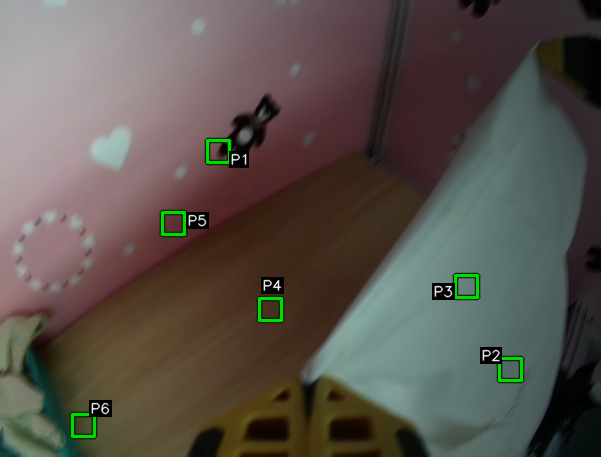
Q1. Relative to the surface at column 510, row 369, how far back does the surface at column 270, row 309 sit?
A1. 33.2 cm.

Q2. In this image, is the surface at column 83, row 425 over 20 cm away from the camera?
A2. Yes.

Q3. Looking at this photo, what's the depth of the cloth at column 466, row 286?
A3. 18.9 cm.

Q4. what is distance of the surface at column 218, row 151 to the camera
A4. 54.4 cm.

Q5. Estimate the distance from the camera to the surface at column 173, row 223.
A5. 56.5 cm.

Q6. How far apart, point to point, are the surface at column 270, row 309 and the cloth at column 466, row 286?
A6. 39.8 cm.

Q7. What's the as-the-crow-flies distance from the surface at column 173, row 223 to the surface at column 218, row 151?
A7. 16.1 cm.

